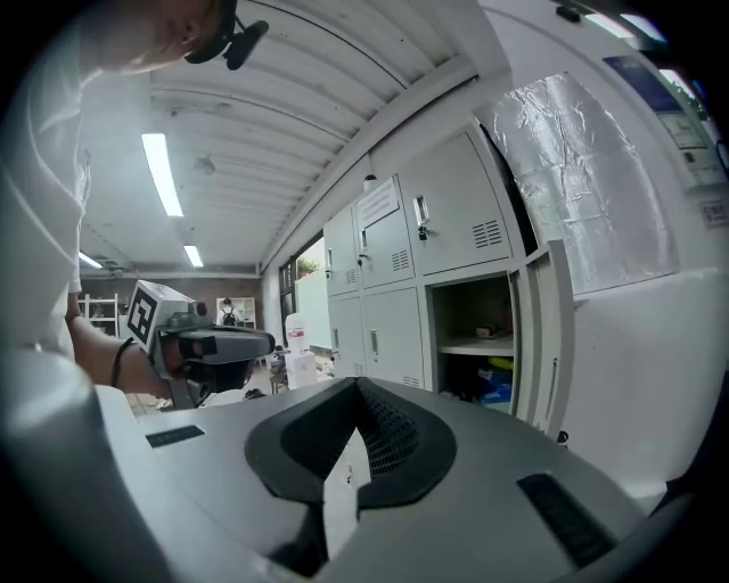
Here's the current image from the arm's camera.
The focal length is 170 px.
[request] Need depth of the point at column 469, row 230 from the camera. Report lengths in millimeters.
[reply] about 422 mm
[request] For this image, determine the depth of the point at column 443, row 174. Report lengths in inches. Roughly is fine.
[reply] about 18 in
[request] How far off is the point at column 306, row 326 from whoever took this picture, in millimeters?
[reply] about 1976 mm
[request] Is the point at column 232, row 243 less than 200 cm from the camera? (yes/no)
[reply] no
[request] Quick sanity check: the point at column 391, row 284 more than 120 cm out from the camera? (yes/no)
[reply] no
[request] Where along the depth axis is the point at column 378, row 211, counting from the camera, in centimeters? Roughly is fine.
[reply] about 68 cm
